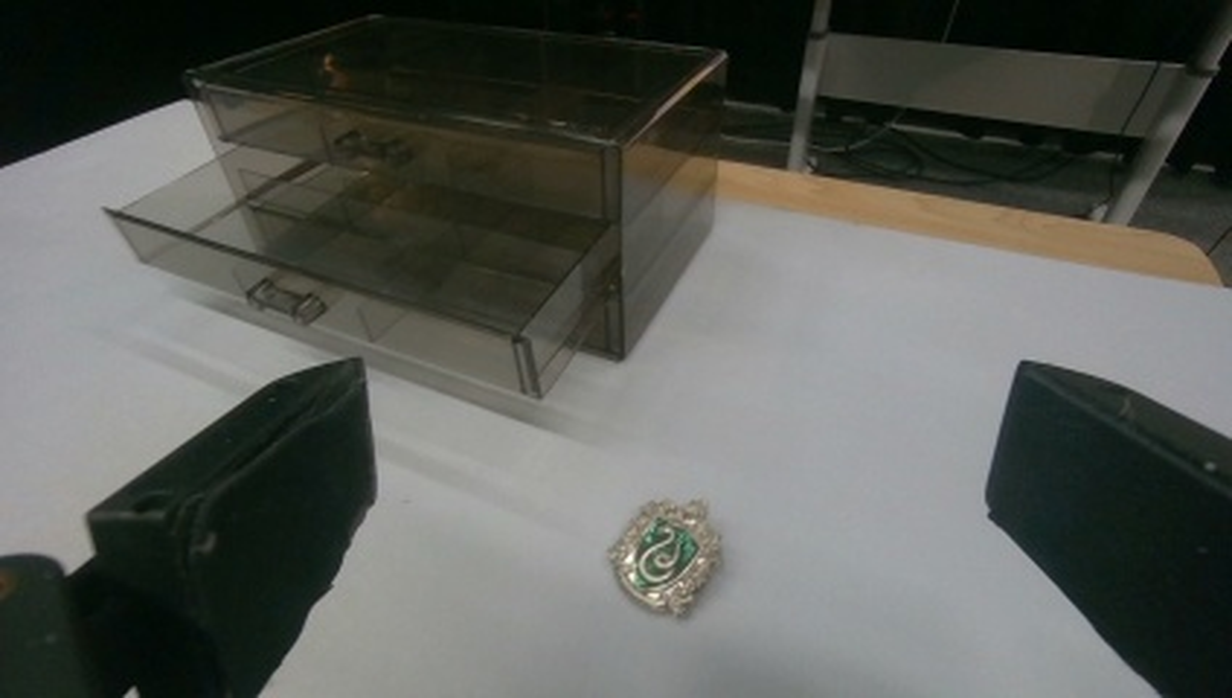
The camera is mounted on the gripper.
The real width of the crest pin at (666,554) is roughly 31 millimetres.
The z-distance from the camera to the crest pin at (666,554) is 208 millimetres.
